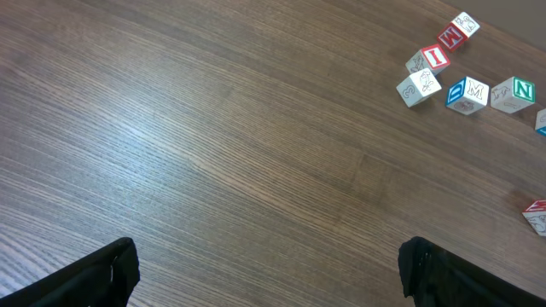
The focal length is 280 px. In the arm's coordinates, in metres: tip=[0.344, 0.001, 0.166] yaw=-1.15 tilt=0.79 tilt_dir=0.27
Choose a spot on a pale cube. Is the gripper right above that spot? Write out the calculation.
Pale cube: at (420, 85)
Where the gripper would land: (243, 248)
Gap right in the picture ≈ 0.190 m
Gap up in the picture ≈ 0.177 m
Picture right, in the arm's axes = (cos(yaw), sin(yaw)) = (cos(-1.15), sin(-1.15)) = (0.408, -0.913)
Picture up, in the arm's axes = (-sin(yaw), cos(yaw)) = (0.913, 0.408)
Move = gap right × picture right + gap up × picture up = 0.190 × (0.408, -0.913) + 0.177 × (0.913, 0.408) = (0.239, -0.101) m
Target = tip + move = (0.344, 0.001) + (0.239, -0.101) = (0.583, -0.100) m
Distance to move = √(0.239² + (-0.101)²) = 0.259 m
Lined up (within 0.02 m)? 0.259 ≥ 0.02, so no
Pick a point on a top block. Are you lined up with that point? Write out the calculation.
Top block: at (463, 26)
Where the gripper would land: (243, 248)
Gap right in the picture ≈ 0.265 m
Gap up in the picture ≈ 0.269 m
Picture right, in the arm's axes = (cos(yaw), sin(yaw)) = (cos(-1.15), sin(-1.15)) = (0.408, -0.913)
Picture up, in the arm's axes = (-sin(yaw), cos(yaw)) = (0.913, 0.408)
Move = gap right × picture right + gap up × picture up = 0.265 × (0.408, -0.913) + 0.269 × (0.913, 0.408) = (0.354, -0.132) m
Target = tip + move = (0.344, 0.001) + (0.354, -0.132) = (0.698, -0.131) m
Distance to move = √(0.354² + (-0.132)²) = 0.378 m
Lined up (within 0.02 m)? 0.378 ≥ 0.02, so no
